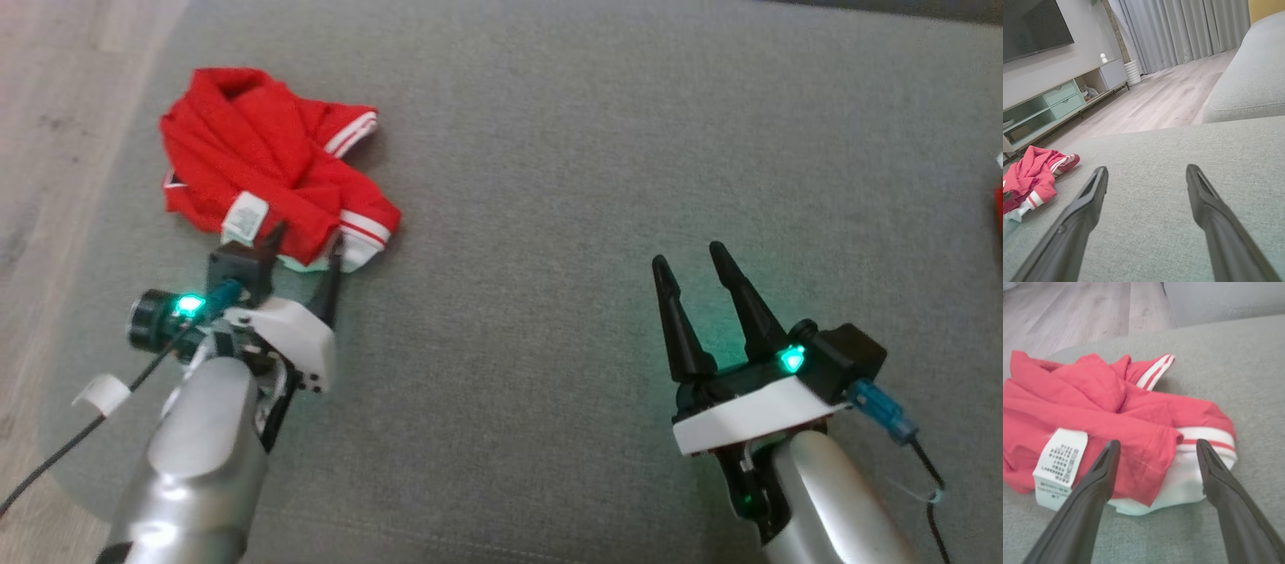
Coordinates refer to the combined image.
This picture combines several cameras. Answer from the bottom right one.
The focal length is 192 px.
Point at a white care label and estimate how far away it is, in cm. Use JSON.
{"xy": [1062, 462], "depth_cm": 11.3}
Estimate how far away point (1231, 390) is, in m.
0.184
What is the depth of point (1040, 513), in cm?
13.9
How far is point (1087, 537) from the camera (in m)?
0.063
